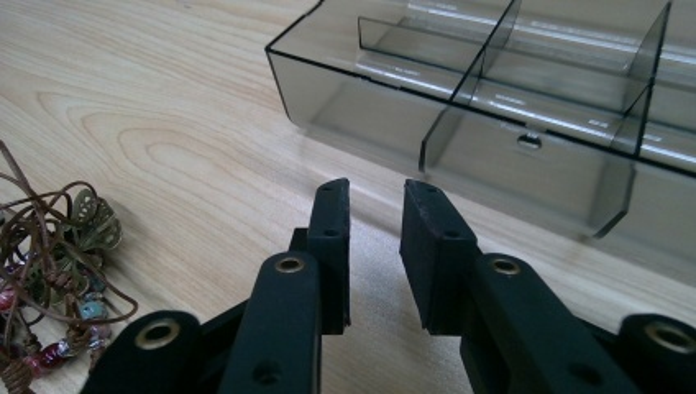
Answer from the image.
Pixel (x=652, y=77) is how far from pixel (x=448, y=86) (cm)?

7.6 centimetres

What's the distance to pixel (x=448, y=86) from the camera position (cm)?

17.0 centimetres

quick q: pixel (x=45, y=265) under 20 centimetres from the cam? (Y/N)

Y

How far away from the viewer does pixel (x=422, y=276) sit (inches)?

3.2 inches

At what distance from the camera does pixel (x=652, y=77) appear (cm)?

12.9 centimetres

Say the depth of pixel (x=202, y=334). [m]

0.059 metres

